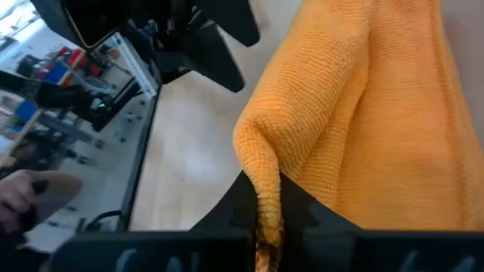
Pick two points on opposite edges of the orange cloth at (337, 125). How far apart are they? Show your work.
Real size ≈ 10.4 cm
Edge pixels: (234, 146), (464, 101)
Size in the image = √((464 − 234)² + (146 − 101)²) = 234 px
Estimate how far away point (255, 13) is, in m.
0.322
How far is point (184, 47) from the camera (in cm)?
19.4
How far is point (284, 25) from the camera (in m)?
0.252
